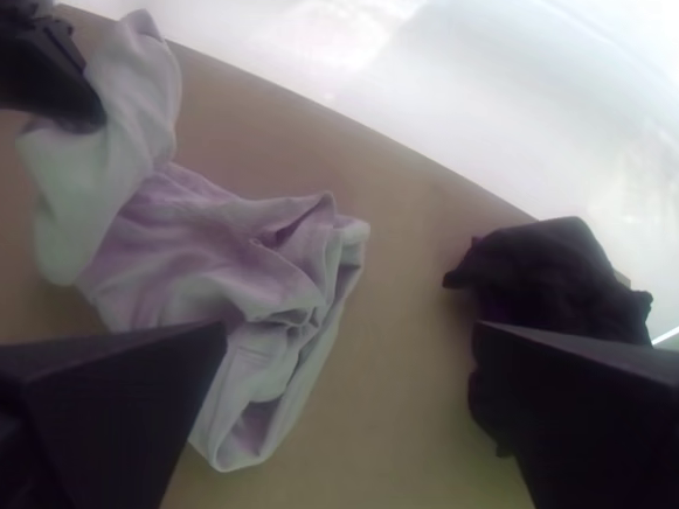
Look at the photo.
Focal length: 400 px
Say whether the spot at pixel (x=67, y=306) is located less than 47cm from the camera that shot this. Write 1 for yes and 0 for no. 1
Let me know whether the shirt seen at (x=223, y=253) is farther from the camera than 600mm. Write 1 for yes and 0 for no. 0
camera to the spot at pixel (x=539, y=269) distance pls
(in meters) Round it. About 0.36m.
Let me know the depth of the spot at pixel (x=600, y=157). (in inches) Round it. About 18in.
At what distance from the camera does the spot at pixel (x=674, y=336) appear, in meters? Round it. About 0.62m.
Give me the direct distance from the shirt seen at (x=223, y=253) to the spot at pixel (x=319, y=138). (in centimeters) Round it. About 21cm.
